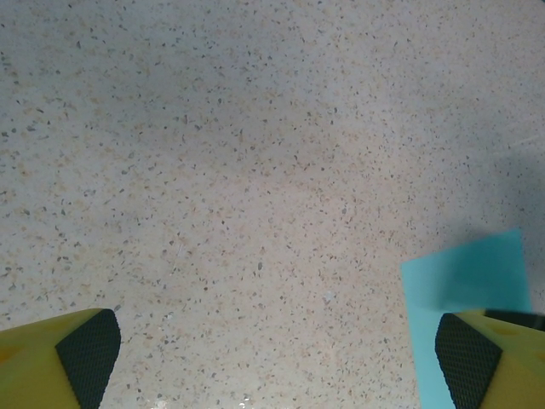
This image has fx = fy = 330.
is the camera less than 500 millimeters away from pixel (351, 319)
Yep.
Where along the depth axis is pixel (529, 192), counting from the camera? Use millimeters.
Somewhere near 392 millimeters.
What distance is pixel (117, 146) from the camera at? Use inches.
It's about 8.0 inches away.
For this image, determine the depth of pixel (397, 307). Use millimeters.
Depth: 292 millimeters.
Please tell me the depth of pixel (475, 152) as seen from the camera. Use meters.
I'd say 0.353 meters.
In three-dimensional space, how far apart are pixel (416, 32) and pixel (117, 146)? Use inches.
Estimated: 11.8 inches.
